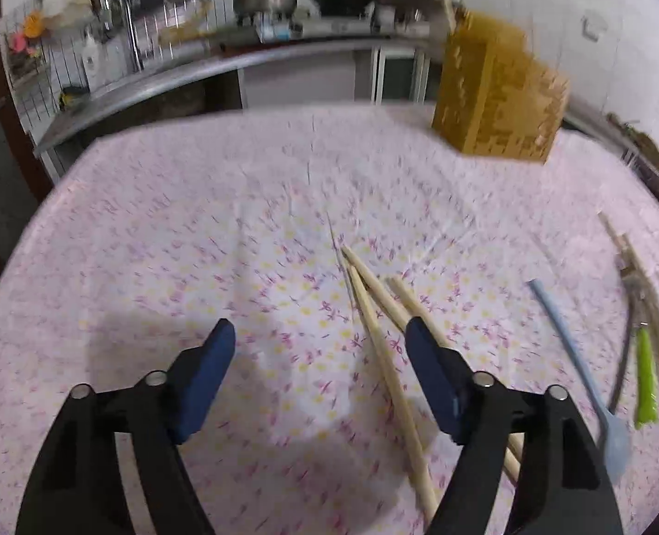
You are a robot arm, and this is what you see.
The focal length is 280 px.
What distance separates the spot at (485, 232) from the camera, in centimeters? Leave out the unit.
18.9
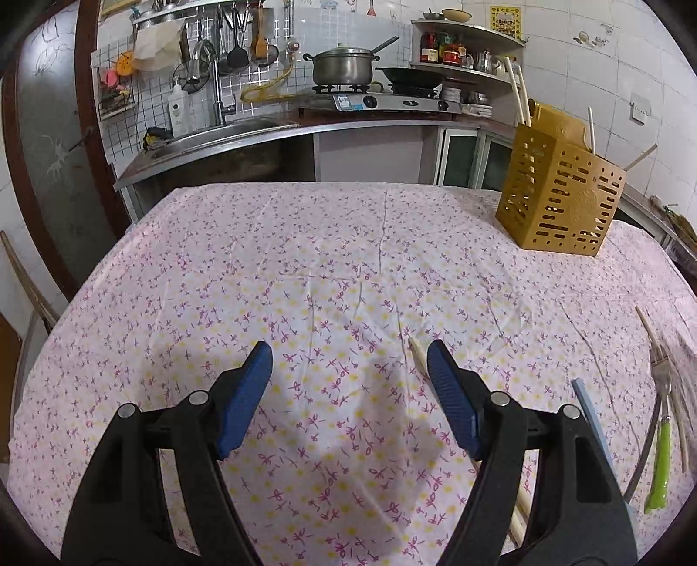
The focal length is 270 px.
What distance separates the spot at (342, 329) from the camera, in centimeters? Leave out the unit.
17.2
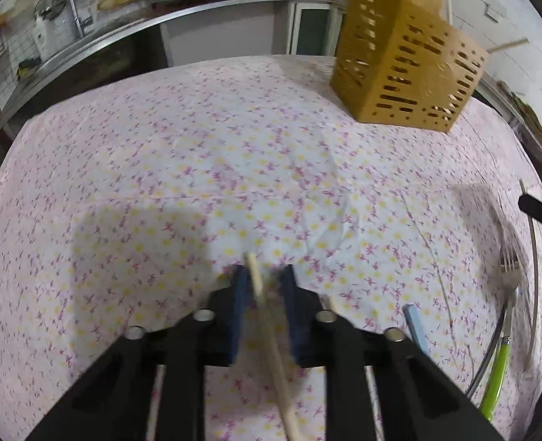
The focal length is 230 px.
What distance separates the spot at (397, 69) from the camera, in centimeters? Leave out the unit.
13.8
